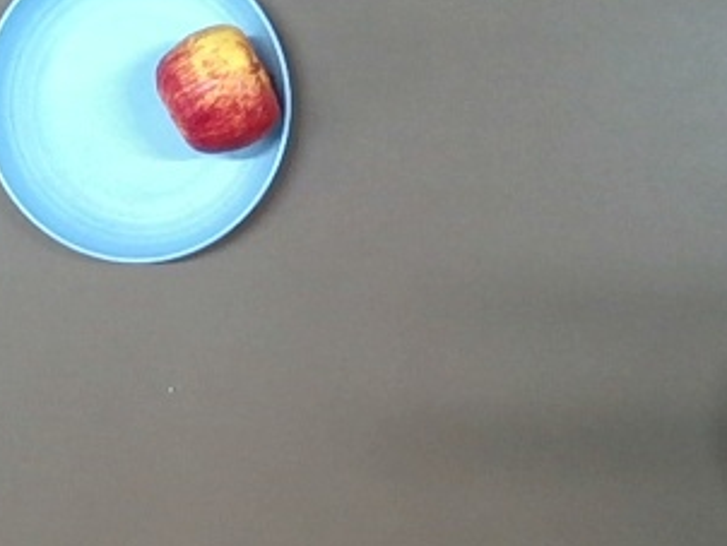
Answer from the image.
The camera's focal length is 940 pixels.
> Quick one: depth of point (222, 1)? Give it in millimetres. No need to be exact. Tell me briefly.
Roughly 594 mm from the viewpoint.
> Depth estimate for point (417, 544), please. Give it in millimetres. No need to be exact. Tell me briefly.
It's about 650 mm away.
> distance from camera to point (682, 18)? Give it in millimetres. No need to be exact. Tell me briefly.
625 mm, roughly.
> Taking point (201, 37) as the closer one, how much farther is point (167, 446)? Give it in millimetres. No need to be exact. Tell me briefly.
Around 89 mm deeper.
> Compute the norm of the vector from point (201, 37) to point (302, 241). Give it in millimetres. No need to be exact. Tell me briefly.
~151 mm
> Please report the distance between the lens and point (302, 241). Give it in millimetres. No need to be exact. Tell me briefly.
The camera is 625 mm from point (302, 241).
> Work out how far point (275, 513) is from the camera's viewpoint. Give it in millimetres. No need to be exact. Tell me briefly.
I'd say 643 mm.
